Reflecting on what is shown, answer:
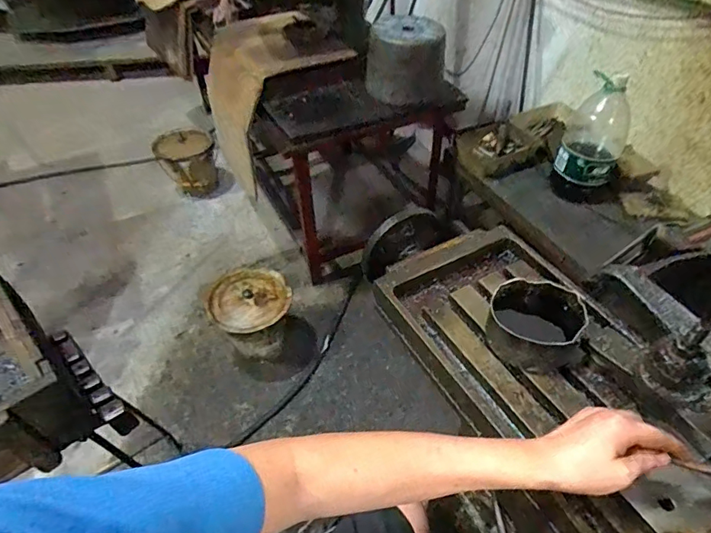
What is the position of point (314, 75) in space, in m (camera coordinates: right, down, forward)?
(-0.129, -0.608, 1.530)

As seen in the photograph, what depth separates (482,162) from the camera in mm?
1576

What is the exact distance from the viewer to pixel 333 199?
2.211 metres

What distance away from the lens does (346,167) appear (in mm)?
2288

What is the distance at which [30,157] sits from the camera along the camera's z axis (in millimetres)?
2394

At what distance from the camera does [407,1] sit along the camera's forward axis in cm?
229.8

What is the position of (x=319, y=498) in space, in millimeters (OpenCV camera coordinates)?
(-27, 181, 356)

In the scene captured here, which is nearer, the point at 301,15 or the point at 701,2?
the point at 701,2

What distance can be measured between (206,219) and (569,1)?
1.701 m

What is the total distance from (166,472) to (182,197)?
209.0 cm

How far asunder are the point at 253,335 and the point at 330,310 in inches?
13.16

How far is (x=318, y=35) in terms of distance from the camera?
5.904ft

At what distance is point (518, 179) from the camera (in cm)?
150.8

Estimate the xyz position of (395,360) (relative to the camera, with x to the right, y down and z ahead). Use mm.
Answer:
(141, 328, 1592)

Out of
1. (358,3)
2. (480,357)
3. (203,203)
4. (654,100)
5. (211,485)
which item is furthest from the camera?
(203,203)

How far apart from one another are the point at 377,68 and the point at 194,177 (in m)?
1.100

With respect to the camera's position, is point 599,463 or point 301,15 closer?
point 599,463

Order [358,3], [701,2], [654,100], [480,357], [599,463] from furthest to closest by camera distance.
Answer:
[358,3]
[654,100]
[701,2]
[480,357]
[599,463]

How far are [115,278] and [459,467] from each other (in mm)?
1841

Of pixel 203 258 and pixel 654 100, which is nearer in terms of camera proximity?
pixel 654 100

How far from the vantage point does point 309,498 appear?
35.3 cm

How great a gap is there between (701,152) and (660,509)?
4.850 ft

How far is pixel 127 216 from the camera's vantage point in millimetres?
2166
